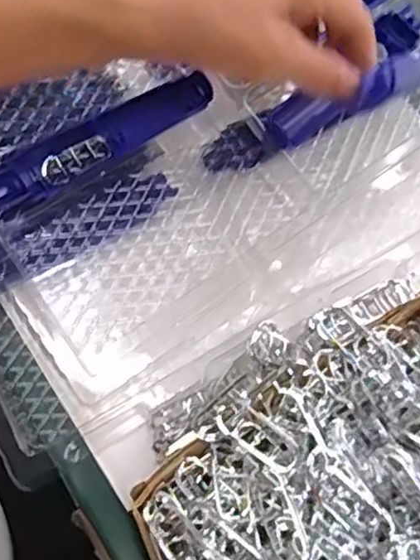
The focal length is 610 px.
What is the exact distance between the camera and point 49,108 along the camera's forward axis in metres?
0.442

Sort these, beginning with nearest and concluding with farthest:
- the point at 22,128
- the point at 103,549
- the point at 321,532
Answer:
1. the point at 321,532
2. the point at 103,549
3. the point at 22,128

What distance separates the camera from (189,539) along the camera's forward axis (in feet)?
1.172

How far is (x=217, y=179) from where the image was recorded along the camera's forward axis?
1.488 feet

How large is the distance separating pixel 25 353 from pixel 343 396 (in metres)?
0.212

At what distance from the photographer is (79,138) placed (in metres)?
0.428

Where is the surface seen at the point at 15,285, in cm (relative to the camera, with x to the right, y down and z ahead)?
(-13.1, 0.3, 40.6)

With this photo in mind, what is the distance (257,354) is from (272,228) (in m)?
0.100

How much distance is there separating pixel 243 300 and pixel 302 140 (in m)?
0.137

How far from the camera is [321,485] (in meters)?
0.360

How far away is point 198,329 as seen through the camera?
0.417 meters

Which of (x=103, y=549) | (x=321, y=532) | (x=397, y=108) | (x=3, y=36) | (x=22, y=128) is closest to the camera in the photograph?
(x=3, y=36)

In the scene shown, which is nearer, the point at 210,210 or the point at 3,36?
the point at 3,36

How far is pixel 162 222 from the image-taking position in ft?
1.432

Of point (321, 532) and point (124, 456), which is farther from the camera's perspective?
point (124, 456)

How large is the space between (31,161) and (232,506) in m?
0.256

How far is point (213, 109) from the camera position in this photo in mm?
469

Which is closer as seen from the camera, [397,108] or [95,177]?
[95,177]

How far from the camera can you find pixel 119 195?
434mm

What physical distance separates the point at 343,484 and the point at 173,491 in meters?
0.099

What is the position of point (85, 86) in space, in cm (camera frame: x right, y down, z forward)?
(-9.3, -14.5, 44.6)

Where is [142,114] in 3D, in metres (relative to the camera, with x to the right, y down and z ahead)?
(-0.050, -0.122, 0.442)

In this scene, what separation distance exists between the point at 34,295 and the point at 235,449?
0.166 metres
